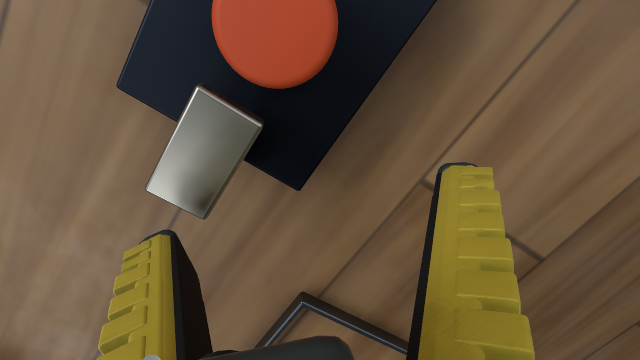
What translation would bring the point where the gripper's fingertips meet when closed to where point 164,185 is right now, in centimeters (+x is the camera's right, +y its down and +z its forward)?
(-6.3, -1.7, 0.4)

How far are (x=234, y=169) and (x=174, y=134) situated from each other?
0.027 m

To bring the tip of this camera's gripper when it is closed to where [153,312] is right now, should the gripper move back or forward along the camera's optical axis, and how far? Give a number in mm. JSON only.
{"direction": "back", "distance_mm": 48}

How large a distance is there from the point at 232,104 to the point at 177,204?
0.173ft

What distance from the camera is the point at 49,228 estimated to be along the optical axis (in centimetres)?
22.4

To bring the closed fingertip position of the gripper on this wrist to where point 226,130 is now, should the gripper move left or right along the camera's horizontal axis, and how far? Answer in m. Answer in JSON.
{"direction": "left", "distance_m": 0.034}

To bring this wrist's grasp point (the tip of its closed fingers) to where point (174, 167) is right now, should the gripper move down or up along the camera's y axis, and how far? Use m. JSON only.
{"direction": "up", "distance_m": 0.025}

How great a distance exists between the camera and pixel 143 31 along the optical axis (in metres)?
0.142

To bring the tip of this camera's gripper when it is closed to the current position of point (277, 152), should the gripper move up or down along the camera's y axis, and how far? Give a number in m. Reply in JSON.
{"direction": "up", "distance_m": 0.033}

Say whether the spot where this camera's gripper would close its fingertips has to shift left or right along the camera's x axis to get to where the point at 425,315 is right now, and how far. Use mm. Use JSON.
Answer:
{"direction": "right", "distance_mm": 27}

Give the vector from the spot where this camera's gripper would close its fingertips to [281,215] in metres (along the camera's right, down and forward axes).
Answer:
(-0.022, 0.004, 0.083)

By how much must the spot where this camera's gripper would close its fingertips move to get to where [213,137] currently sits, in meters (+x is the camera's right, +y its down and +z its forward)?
(-0.039, -0.037, -0.005)

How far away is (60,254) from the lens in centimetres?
23.3

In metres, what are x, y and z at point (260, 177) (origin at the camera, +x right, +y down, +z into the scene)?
(-0.038, -0.002, 0.212)

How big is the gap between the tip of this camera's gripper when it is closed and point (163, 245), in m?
0.057

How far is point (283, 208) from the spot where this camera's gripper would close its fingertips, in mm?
83

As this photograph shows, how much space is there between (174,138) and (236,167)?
2.7cm

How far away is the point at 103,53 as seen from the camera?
0.178 metres

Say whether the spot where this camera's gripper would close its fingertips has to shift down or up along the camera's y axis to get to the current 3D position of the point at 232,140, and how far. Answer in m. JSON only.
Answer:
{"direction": "up", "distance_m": 0.036}

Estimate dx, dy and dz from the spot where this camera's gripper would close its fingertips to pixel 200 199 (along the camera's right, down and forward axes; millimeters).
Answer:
(-49, -11, 7)
